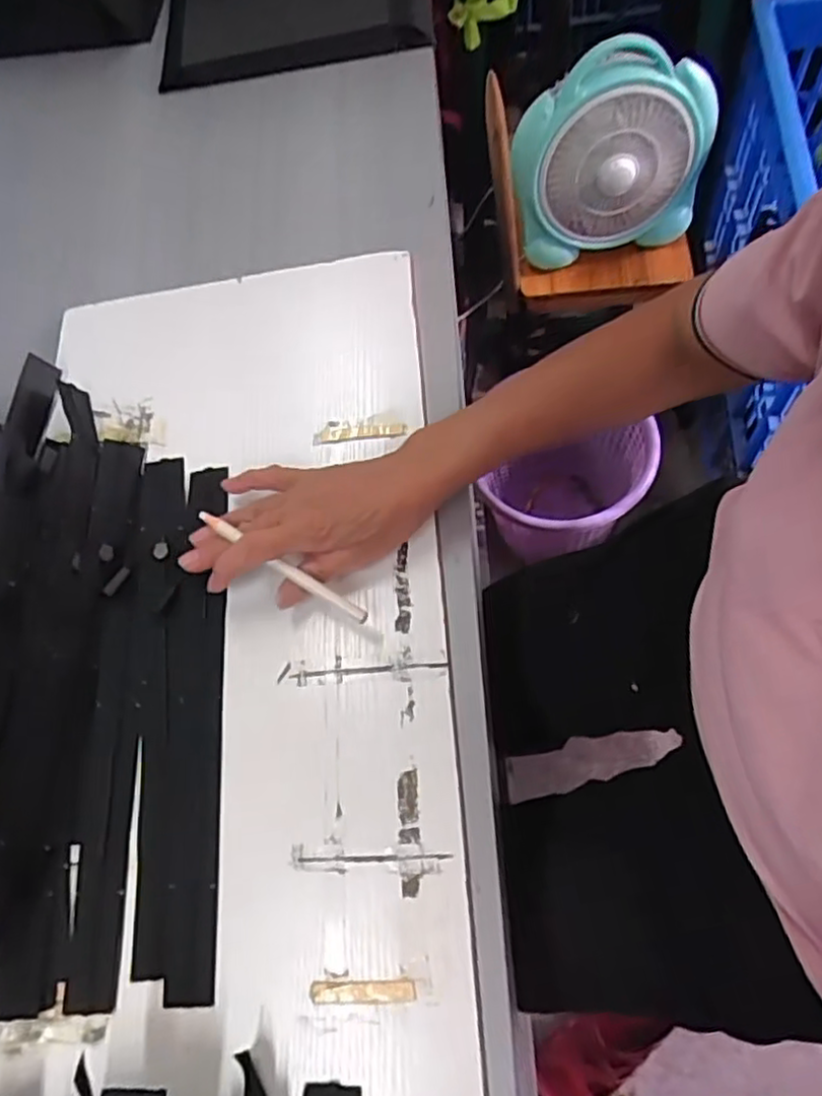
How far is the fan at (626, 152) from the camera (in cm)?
87.8
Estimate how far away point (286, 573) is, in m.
0.464
